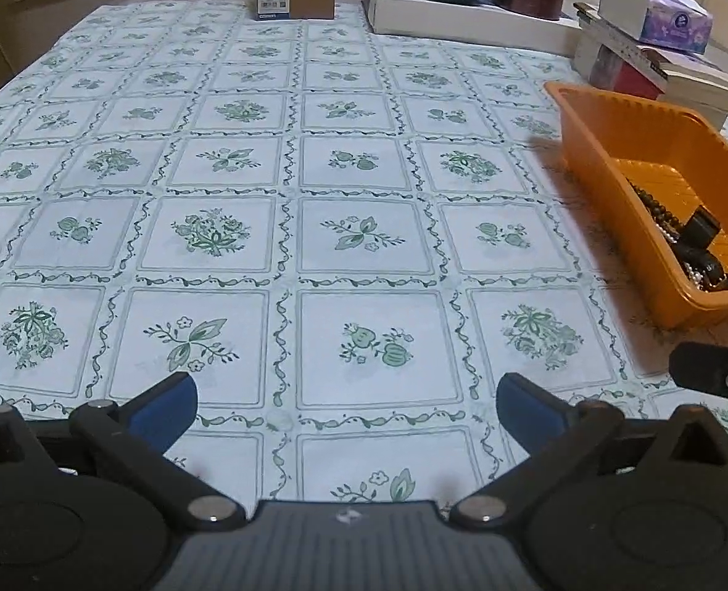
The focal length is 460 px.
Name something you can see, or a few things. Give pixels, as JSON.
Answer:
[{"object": "orange plastic tray", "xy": [595, 134]}]

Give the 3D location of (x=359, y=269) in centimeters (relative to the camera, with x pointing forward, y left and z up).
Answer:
(28.2, 0.2, 1.6)

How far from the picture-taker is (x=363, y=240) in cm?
29.9

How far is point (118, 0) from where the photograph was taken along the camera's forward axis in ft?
2.189

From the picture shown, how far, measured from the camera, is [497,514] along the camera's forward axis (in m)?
0.061

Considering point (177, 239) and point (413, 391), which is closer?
point (413, 391)

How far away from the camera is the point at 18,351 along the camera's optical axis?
0.213 metres

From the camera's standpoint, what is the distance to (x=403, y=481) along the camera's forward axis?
7.94 inches

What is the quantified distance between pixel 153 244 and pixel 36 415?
0.442ft

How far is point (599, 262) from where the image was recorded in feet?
1.005

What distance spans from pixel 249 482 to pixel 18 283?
203 millimetres

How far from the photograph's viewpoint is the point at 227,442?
20.3cm

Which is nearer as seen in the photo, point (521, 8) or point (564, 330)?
point (564, 330)

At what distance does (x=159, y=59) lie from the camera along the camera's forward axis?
1.574 ft

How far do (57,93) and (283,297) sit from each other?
41.0 cm

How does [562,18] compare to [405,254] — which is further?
[562,18]

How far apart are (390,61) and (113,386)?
48.2 centimetres

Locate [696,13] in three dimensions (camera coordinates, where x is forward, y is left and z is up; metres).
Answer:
(0.391, -0.437, 0.351)
